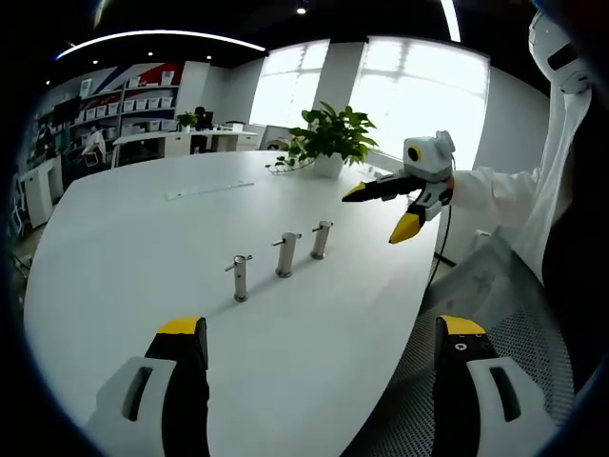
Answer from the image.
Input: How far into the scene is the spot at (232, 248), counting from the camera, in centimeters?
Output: About 31.8 centimeters
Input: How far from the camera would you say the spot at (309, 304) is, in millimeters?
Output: About 256 millimeters
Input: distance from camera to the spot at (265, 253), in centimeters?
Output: About 32.9 centimeters
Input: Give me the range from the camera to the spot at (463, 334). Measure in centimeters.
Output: About 7.3 centimeters
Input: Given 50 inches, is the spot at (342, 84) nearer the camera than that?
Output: Nope
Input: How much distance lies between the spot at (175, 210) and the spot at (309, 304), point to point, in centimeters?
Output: About 36.2 centimeters
